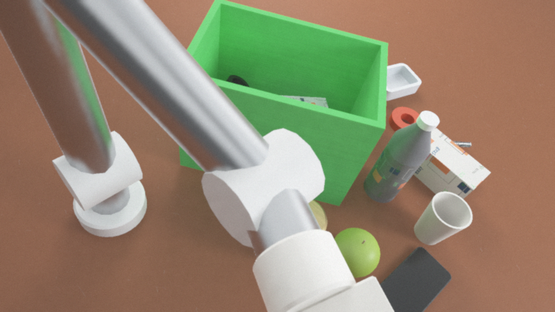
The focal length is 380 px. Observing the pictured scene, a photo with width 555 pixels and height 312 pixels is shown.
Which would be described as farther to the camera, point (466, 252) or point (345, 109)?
point (345, 109)

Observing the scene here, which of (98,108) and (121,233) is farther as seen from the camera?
(121,233)

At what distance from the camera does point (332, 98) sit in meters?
0.75

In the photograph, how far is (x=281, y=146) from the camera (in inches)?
13.74

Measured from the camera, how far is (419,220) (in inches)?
26.46

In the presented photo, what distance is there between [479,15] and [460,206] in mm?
827

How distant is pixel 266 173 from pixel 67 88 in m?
0.24

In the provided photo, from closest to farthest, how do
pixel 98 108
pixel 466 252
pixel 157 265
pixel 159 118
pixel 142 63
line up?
pixel 142 63 < pixel 159 118 < pixel 98 108 < pixel 157 265 < pixel 466 252

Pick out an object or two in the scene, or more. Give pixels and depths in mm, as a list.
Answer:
- tray [399, 80]: 937 mm
- phone [415, 282]: 625 mm
- box [450, 168]: 698 mm
- bottle [401, 158]: 614 mm

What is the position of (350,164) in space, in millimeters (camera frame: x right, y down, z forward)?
(114, 13, 598)

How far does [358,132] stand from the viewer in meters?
0.54

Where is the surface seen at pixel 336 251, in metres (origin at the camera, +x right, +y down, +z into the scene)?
(0.047, 0.076, 0.305)

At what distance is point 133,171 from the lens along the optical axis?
53.0cm

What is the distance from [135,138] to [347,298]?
0.55 m

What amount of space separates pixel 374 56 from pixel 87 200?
0.50 m

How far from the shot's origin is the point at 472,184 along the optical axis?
0.68m

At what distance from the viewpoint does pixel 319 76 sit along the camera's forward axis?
28.09 inches

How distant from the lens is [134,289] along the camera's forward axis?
557mm
